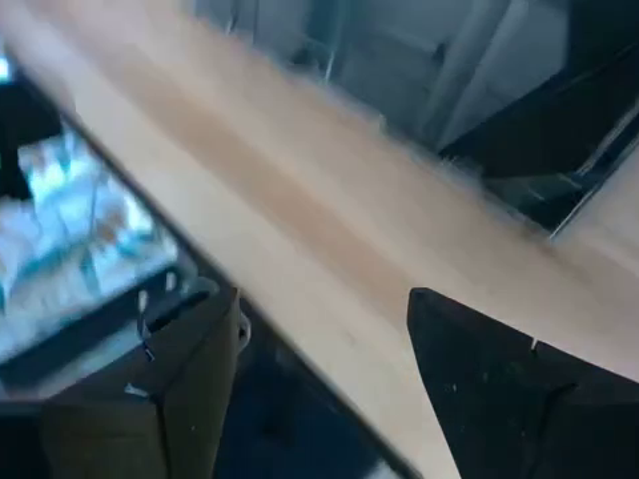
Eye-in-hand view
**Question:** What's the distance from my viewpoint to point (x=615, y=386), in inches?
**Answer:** Approx. 2.6 in.

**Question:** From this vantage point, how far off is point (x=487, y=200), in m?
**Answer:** Approx. 0.112 m.

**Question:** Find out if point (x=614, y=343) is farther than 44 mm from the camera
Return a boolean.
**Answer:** True

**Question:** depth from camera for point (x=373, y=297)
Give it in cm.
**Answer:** Approx. 16.2 cm.

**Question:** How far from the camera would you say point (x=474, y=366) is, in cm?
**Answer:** Approx. 8.2 cm.

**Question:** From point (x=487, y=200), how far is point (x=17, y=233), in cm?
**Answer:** Approx. 287.4 cm.

